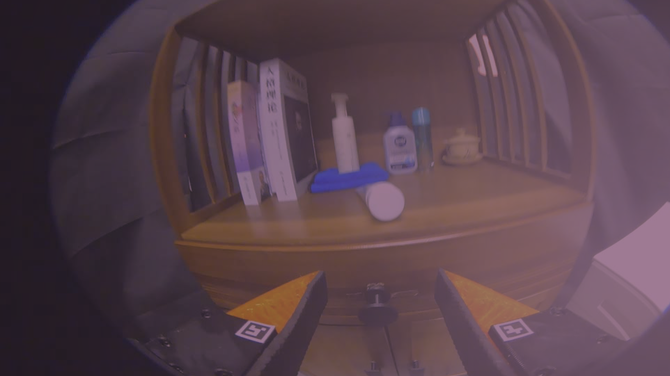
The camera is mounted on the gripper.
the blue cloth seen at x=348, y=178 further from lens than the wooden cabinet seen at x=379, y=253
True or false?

true

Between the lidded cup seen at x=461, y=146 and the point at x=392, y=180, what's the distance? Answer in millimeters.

approximately 164 millimetres

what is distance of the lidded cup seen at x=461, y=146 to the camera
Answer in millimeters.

approximately 390 millimetres

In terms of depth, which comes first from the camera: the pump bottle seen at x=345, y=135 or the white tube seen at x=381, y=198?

the white tube

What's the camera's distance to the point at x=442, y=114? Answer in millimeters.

approximately 463 millimetres

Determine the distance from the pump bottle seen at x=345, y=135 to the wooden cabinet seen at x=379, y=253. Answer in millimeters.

approximately 294 millimetres

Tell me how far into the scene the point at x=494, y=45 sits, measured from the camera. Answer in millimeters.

approximately 274 millimetres

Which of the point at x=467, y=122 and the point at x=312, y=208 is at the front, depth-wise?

the point at x=312, y=208

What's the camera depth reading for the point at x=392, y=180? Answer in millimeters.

approximately 394 millimetres

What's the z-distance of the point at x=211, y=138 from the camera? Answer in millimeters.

approximately 366 millimetres

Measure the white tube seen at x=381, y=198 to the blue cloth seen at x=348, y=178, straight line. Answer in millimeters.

approximately 175 millimetres

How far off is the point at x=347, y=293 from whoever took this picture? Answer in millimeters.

approximately 211 millimetres

